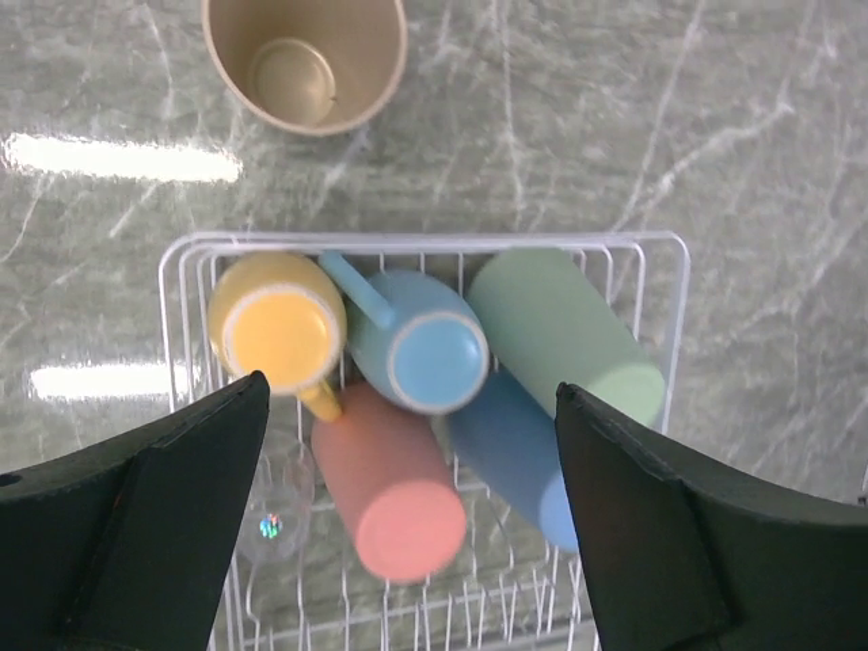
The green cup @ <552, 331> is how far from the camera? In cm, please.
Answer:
30.4 cm
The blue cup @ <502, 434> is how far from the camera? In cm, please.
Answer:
34.8 cm
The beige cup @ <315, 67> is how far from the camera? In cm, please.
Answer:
34.9 cm
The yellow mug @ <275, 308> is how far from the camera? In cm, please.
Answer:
25.7 cm
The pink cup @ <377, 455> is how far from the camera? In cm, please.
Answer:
29.6 cm
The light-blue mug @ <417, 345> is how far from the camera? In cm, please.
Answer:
28.2 cm
